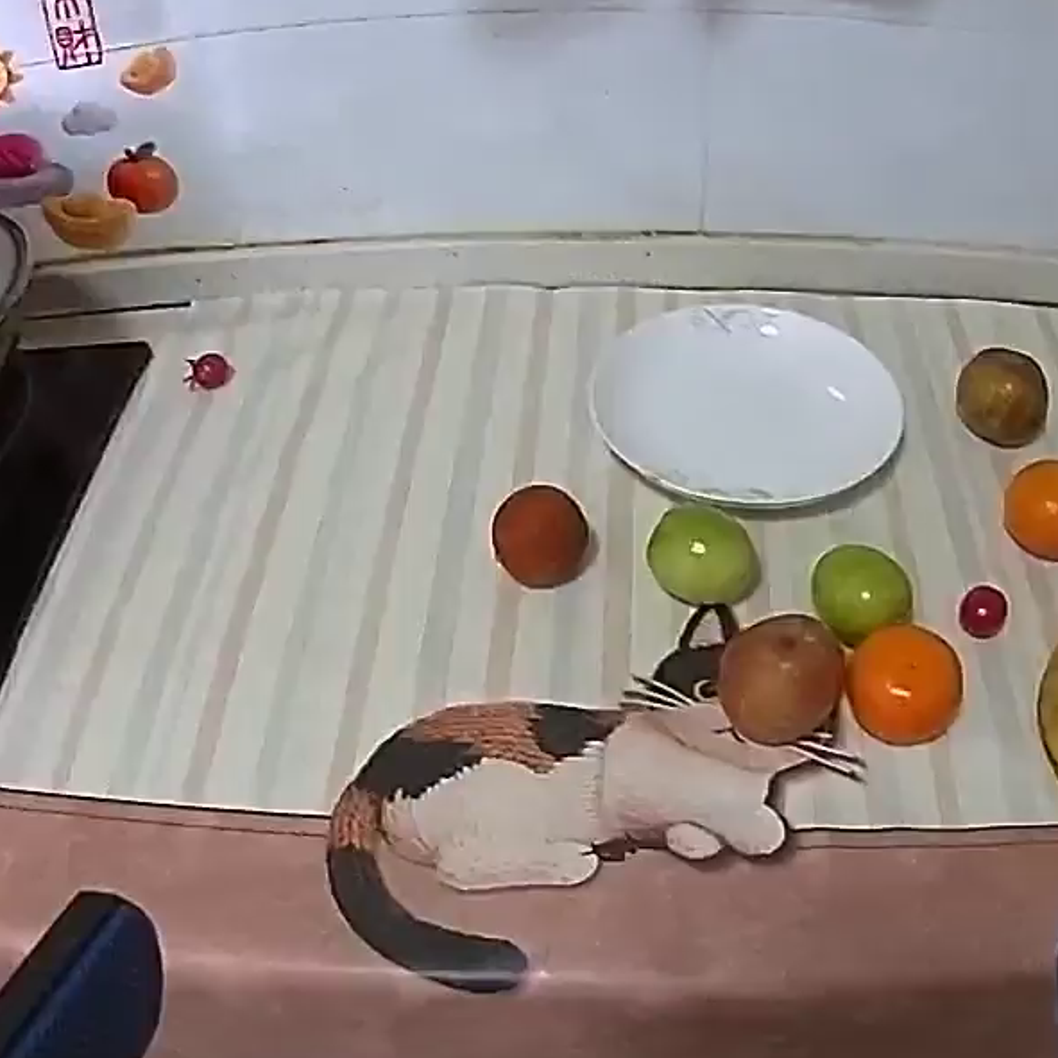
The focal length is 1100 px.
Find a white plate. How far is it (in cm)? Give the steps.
Pixel: (750, 409)
Opposite edges: (593, 407), (901, 407)
Size in pixels = 901 − 593 = 308 px
True size ≈ 20.9 cm
Distance = focal length × true size ÷ size in pixels = 1100 × 20.9 ÷ 308 = 74.6 cm
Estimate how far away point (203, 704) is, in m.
0.595
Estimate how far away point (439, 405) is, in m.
0.761
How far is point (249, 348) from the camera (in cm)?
81.4
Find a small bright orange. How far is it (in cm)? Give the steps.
Pixel: (899, 675)
Opposite edges: (904, 623), (904, 745)
Size in pixels = 745 − 623 = 122 px
True size ≈ 6.5 cm
Distance = focal length × true size ÷ size in pixels = 1100 × 6.5 ÷ 122 = 58.6 cm
